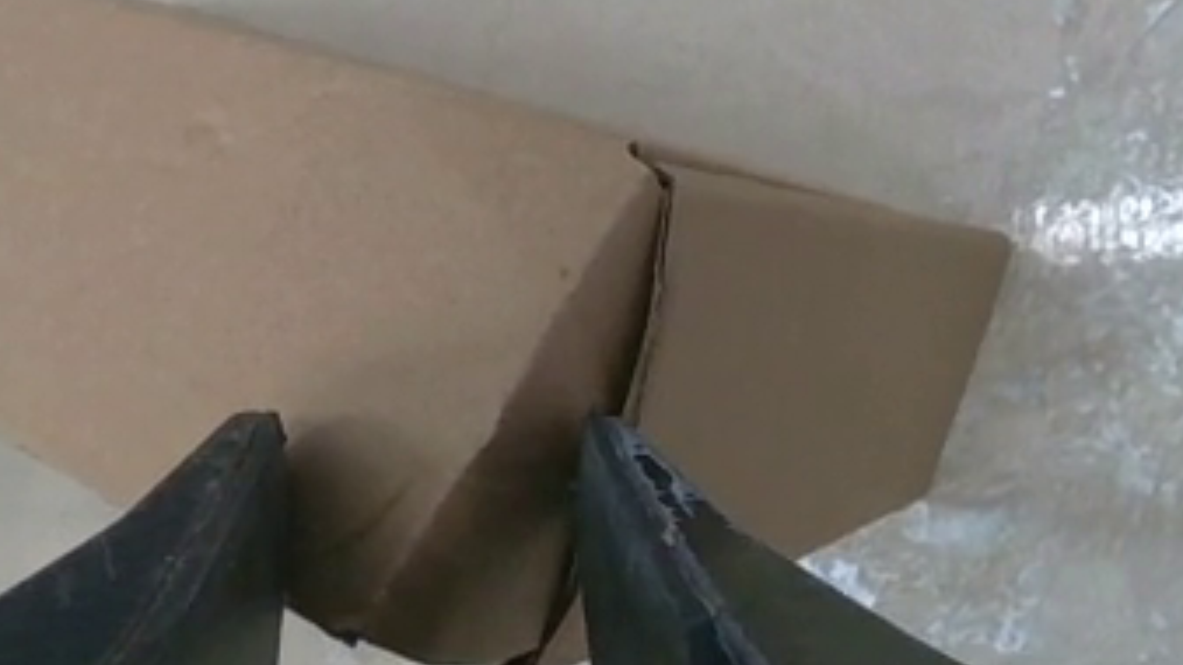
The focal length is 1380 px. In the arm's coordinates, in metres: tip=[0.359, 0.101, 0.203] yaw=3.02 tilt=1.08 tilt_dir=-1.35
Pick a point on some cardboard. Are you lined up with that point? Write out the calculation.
Cardboard: pixel (117, 222)
Spot straight below the gripper: (438, 445)
Error right in the picture ≈ -0.052 m
Error up in the picture ≈ 0.029 m
Picture right, in the arm's axes = (cos(yaw), sin(yaw)) = (cos(3.02), sin(3.02)) = (-0.993, 0.121)
Picture up, in the arm's axes = (-sin(yaw), cos(yaw)) = (-0.121, -0.993)
Move = error right × picture right + error up × picture up = -0.052 × (-0.993, 0.121) + 0.029 × (-0.121, -0.993) = (0.048, -0.035) m
Goal = tip + move = (0.359, 0.101) + (0.048, -0.035) = (0.407, 0.066) m
Length of the move = √(0.048² + (-0.035)²) = 0.059 m
Lined up (within 0.02 m)? 0.059 ≥ 0.02, so no
